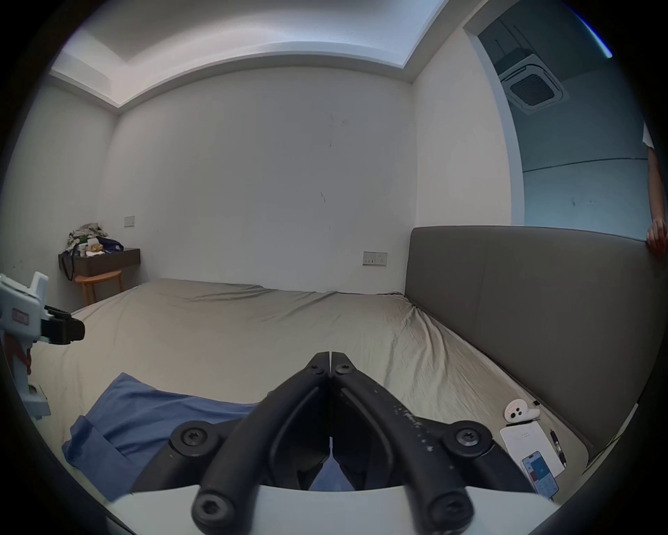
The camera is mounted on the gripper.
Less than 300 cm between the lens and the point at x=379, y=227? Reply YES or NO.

YES.

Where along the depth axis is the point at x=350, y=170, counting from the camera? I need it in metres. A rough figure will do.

Approx. 1.26 m.

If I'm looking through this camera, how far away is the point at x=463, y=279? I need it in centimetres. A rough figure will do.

Approx. 75 cm.

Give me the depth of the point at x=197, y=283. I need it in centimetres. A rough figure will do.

Approx. 123 cm.

